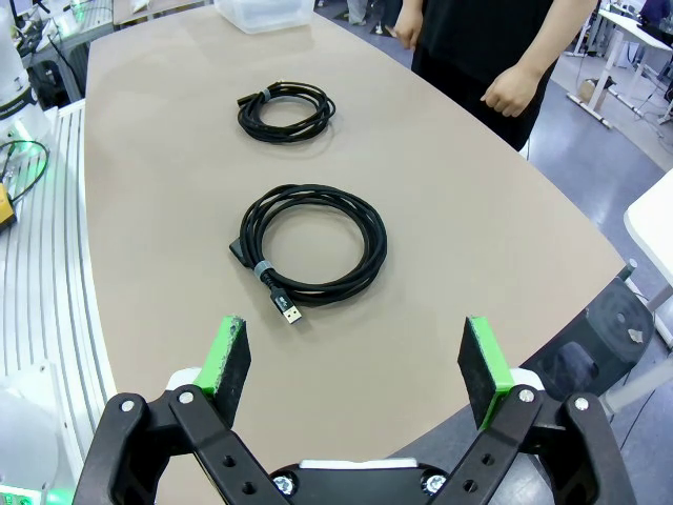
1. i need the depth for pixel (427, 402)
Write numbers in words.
Thirty-one centimetres
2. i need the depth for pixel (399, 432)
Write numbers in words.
Twenty-nine centimetres
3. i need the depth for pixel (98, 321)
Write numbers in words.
Forty-eight centimetres
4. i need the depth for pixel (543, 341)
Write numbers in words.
Thirty-four centimetres
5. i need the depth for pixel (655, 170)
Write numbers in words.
Two hundred eighteen centimetres
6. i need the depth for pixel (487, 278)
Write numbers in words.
Thirty-nine centimetres
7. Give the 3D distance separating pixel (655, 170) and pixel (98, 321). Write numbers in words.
Three hundred forty-five centimetres
